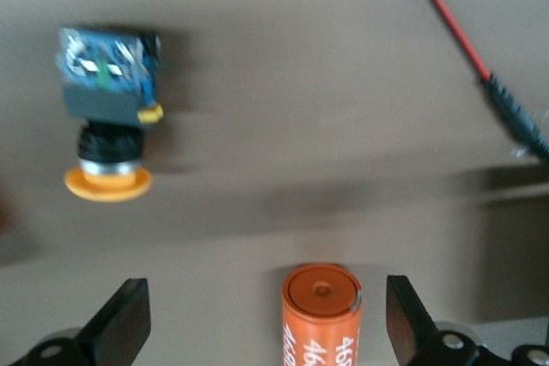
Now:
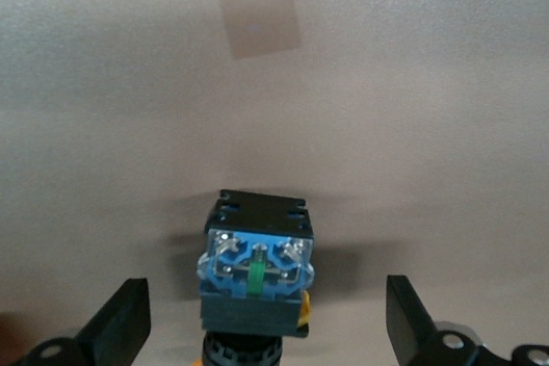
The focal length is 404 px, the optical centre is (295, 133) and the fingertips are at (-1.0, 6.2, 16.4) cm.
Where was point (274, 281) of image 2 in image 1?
[116, 77]
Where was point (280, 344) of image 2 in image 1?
[136, 141]
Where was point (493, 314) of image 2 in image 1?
[329, 142]
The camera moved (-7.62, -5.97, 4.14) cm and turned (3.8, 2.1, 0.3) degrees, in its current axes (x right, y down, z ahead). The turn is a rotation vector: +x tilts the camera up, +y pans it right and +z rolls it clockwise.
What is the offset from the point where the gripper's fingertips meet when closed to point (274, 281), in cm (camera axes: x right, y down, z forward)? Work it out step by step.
In image 1: (116, 77)
Lens distortion: small
With the camera's turn undone = (116, 77) rotated by (-3.8, -2.1, -0.3) degrees = (99, 104)
Parallax in y = 104 - 281 = -177 px
Pixels from centre = 104 - 133 = -29 px
Depth = (focal length * move down - pixels from centre * move ahead) / parallax = (404 * (-5.97) - (-29) * 4.14) / (-177) = (-2411.88 - (-120.06)) / (-177) = -2291.82 / (-177) = 12.9 cm
Right of the camera = (x - centre x) * depth / focal length = (274 - 295) * 12.9 / 404 = -0.7 cm
Down from the camera = (y - centre y) * depth / focal length = (281 - 133) * 12.9 / 404 = 4.7 cm
From the fingertips = (right, down, depth) - fingertips = (-0.7, 4.7, 12.9) - (-1.0, 6.2, 16.4) = (0.3, -1.5, -3.5) cm
Would the fingertips close on that exact spot? maybe
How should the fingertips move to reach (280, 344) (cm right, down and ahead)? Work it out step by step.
In image 1: (136, 141)
Lens distortion: small
With the camera's turn undone = (136, 141) rotated by (-3.8, -2.1, -0.3) degrees = (118, 169)
Parallax in y = 169 - 344 = -175 px
Pixels from centre = 169 - 133 = 36 px
Depth = (focal length * move down - pixels from centre * move ahead) / parallax = (404 * (-5.97) - 36 * 4.14) / (-175) = (-2411.88 - 149.04) / (-175) = -2560.92 / (-175) = 14.6 cm
Right of the camera = (x - centre x) * depth / focal length = (280 - 295) * 14.6 / 404 = -0.5 cm
Down from the camera = (y - centre y) * depth / focal length = (344 - 133) * 14.6 / 404 = 7.6 cm
From the fingertips = (right, down, depth) - fingertips = (-0.5, 7.6, 14.6) - (-1.0, 6.2, 16.4) = (0.5, 1.4, -1.8) cm
Would the fingertips close on that exact spot? maybe
